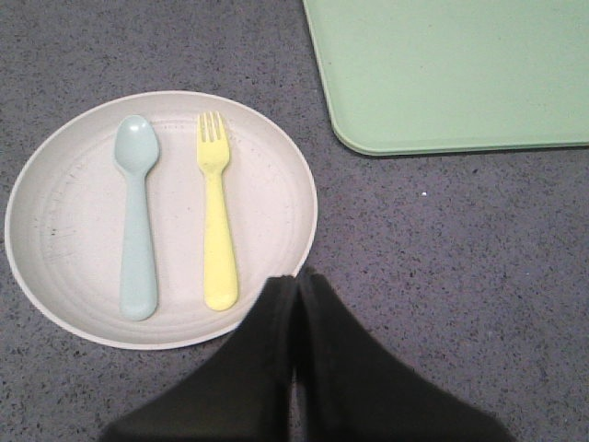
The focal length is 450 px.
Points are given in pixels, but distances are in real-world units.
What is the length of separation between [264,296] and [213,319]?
19.1cm

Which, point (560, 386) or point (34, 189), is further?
point (34, 189)

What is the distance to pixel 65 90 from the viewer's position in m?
0.378

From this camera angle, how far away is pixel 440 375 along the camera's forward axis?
0.282 m

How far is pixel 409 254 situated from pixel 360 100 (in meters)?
0.151

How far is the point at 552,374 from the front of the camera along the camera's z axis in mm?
290

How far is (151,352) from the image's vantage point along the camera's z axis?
276 mm

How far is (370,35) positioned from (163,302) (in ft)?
1.064

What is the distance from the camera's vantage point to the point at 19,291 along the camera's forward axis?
288 mm

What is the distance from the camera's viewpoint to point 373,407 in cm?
6.3

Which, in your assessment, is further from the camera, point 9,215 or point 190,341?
point 9,215

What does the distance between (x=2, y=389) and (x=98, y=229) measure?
0.109 metres

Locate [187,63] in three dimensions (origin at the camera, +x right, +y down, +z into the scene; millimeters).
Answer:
(-98, -123, 409)

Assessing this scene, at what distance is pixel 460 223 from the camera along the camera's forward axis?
346 millimetres

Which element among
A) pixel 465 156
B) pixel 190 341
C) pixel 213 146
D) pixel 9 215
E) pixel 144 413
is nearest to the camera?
pixel 144 413

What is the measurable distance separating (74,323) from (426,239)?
0.783 feet

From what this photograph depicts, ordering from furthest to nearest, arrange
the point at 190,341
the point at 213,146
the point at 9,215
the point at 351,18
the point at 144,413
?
1. the point at 351,18
2. the point at 213,146
3. the point at 9,215
4. the point at 190,341
5. the point at 144,413

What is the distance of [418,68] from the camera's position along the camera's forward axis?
17.07 inches

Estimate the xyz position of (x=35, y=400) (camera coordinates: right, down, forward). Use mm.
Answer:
(-145, 111, 253)

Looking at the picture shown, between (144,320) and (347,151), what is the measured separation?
20.1cm

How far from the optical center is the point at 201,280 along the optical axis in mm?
303

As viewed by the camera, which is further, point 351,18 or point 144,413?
point 351,18

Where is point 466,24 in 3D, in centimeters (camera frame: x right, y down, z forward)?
(18.0, -18.5, 47.9)
